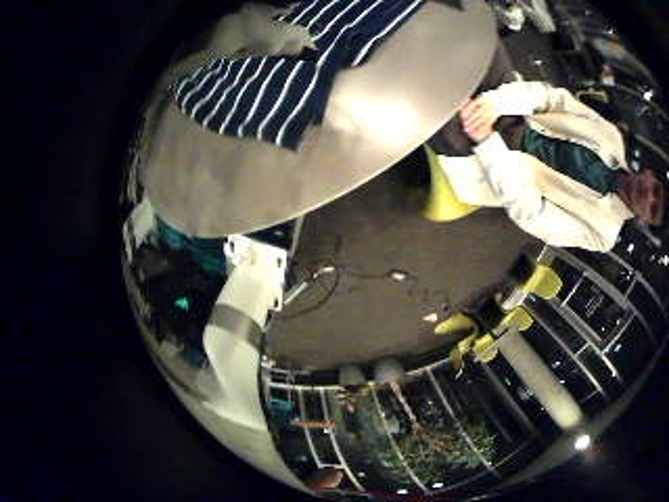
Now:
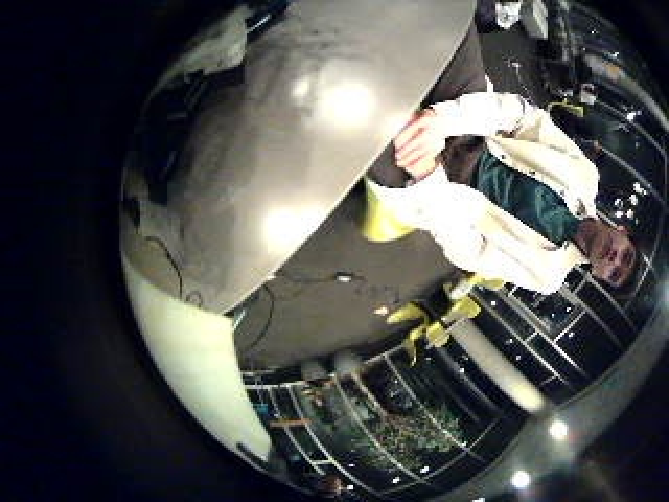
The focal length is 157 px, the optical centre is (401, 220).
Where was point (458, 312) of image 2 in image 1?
[509, 323]
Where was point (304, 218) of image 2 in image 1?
[432, 120]
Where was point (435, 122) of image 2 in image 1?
[487, 101]
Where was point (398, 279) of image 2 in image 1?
[450, 282]
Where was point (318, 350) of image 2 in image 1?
[361, 355]
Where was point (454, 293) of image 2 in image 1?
[506, 304]
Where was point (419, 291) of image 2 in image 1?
[470, 300]
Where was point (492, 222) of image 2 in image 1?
[546, 182]
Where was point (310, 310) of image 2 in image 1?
[361, 309]
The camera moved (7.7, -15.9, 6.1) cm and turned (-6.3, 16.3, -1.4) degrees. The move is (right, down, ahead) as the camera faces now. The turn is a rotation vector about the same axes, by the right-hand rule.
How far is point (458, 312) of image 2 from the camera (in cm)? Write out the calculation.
Same point in image 1: (509, 323)
Lens distortion: too large to triangulate
Estimated depth ~ 260.6 cm
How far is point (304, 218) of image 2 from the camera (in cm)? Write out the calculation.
Same point in image 1: (432, 120)
Lens distortion: too large to triangulate
Estimated depth ~ 12.2 cm
